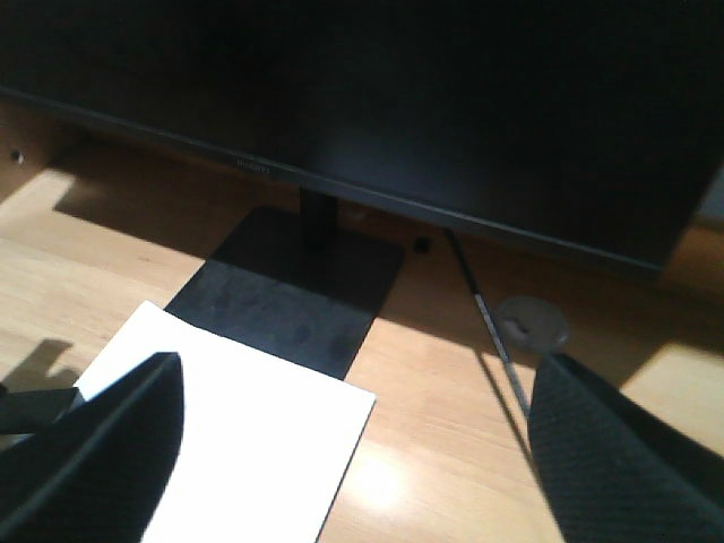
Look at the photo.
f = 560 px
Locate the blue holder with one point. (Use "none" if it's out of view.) none
Can the camera see the small round disc right now? Return a boolean. True
